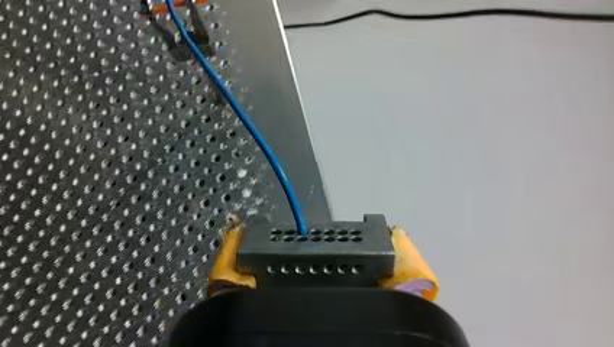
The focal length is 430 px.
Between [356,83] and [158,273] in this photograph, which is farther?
[356,83]

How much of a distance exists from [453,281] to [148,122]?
0.325 metres

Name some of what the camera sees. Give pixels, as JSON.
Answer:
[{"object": "blue cable", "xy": [257, 136]}, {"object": "dark grey connector", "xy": [319, 262]}]

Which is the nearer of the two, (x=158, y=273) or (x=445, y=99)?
(x=158, y=273)

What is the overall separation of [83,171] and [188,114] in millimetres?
112

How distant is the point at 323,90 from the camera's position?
432 mm

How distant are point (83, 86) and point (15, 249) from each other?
0.540 feet

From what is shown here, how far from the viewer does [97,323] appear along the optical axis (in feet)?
1.301

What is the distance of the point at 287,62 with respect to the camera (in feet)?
1.378

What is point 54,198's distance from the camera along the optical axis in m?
0.406

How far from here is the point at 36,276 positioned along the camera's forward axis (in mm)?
397

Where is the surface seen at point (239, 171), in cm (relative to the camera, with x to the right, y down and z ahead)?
(-6.6, -1.4, 41.2)

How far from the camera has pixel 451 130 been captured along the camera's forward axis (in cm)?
42.2

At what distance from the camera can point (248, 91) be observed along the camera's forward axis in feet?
1.380

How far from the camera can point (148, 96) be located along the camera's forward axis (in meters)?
0.419

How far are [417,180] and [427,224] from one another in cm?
4.3

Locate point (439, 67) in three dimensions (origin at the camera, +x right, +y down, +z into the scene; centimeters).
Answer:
(12.9, -11.8, 43.3)
